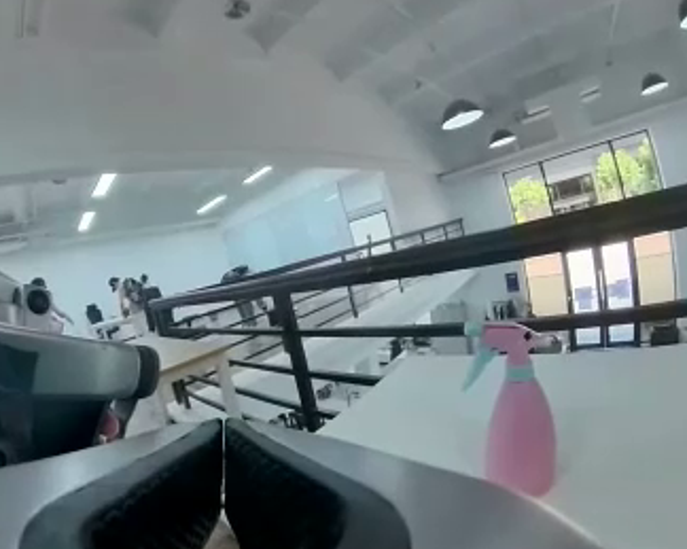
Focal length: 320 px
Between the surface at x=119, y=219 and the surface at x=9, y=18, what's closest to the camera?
The surface at x=9, y=18
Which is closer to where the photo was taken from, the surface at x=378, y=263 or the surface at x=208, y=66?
The surface at x=378, y=263
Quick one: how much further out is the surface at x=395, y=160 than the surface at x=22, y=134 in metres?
Approx. 4.60 m
